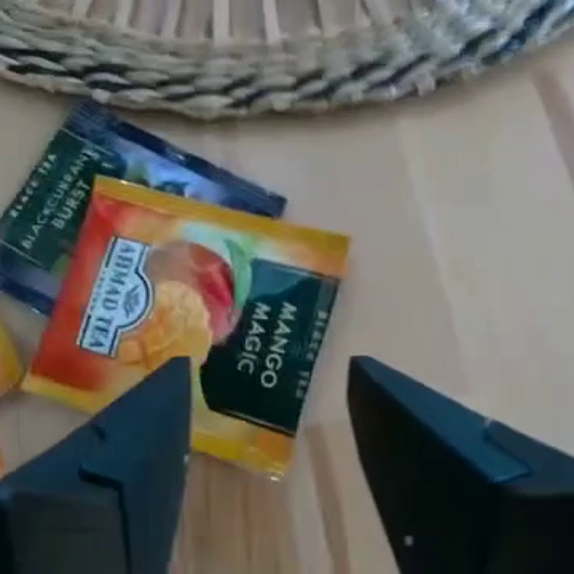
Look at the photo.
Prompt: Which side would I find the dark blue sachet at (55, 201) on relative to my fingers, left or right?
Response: Left.

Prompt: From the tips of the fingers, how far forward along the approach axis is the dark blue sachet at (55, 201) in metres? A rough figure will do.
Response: 0.06m.

